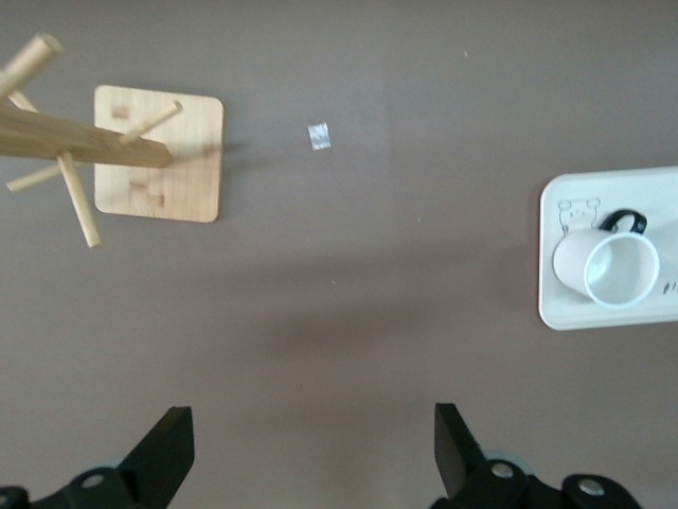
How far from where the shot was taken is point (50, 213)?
54.3 centimetres

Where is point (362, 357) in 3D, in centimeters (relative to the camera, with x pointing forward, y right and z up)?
(59.5, 3.0, -14.3)

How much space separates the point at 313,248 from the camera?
0.564m

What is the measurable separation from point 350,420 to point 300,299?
0.201 m

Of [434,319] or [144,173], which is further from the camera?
[434,319]

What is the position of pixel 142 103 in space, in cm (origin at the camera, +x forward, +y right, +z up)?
(51.7, -25.3, 19.7)

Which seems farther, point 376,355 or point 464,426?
point 376,355

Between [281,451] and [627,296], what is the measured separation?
1.732ft

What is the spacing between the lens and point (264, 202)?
1.804ft

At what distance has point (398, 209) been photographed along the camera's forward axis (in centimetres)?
55.8

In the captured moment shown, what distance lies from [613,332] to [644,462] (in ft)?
0.753

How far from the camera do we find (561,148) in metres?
0.552

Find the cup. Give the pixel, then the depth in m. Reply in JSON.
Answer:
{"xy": [614, 267], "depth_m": 0.577}

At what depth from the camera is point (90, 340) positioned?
0.577m

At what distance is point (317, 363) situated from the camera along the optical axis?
0.594 m

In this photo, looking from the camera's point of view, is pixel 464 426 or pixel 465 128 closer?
pixel 464 426

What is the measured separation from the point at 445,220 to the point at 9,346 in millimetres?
636

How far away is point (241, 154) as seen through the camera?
0.538 meters
